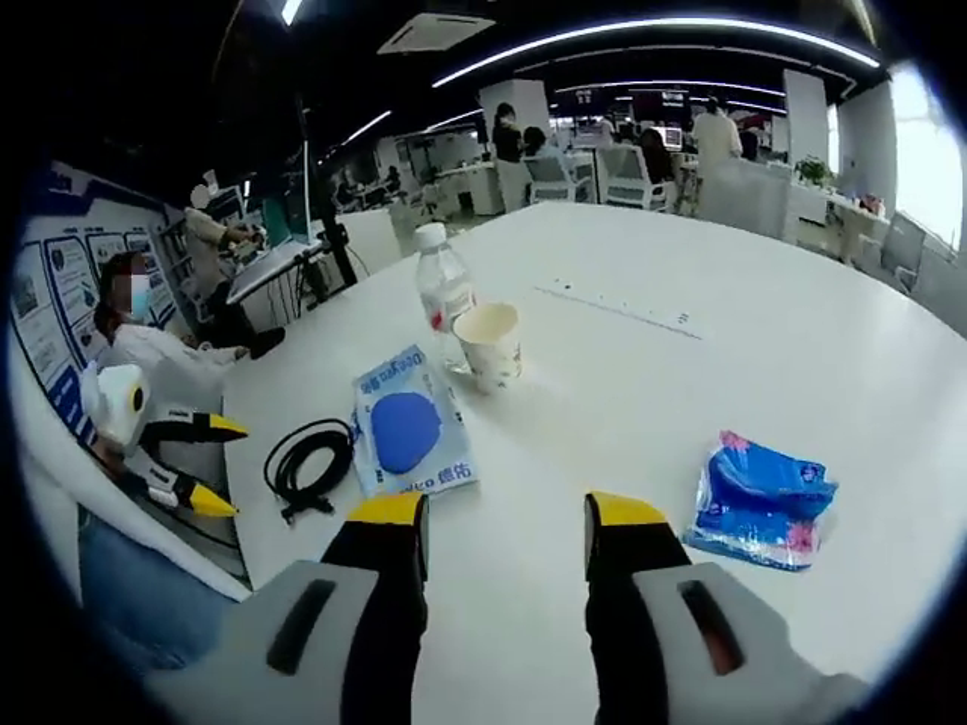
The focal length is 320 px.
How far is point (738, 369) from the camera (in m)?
0.298
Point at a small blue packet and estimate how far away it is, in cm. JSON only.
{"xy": [408, 422], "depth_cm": 32.1}
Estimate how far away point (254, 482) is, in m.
0.287
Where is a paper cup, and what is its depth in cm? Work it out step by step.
Location: (488, 333)
Edges: (478, 305), (510, 380)
Apparent size = √((510 - 478)² + (380 - 305)²) = 82 px
True size ≈ 8.8 cm
Depth = focal length × true size / apparent size = 320 × 8.8 / 82 = 34.3 cm
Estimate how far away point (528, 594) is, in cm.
17.7
